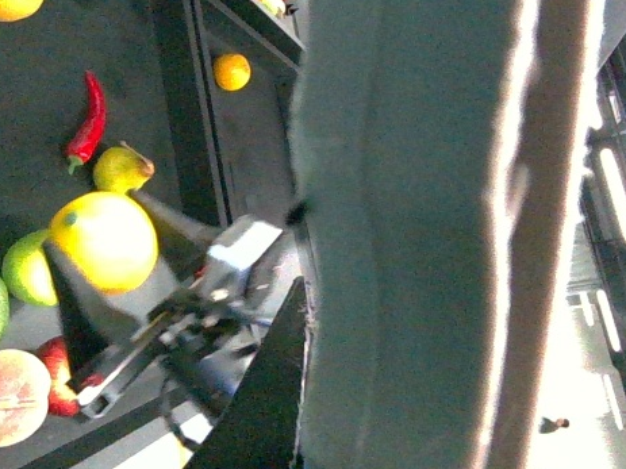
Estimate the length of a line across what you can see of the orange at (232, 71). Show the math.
Actual size ≈ 7.4 cm
Edge pixels: (232, 54), (232, 91)
Apparent size = 91 - 54 = 37 px
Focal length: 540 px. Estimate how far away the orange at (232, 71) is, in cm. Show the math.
Depth = focal length · actual size / apparent size = 540 · 7.4 / 37 = 108.0 cm
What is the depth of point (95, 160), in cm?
70.5
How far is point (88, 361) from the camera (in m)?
0.295
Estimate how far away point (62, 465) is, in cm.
48.2
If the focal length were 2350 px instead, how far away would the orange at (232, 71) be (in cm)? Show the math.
Depth = focal length · actual size / apparent size = 2350 · 7.4 / 37 = 470.0 cm
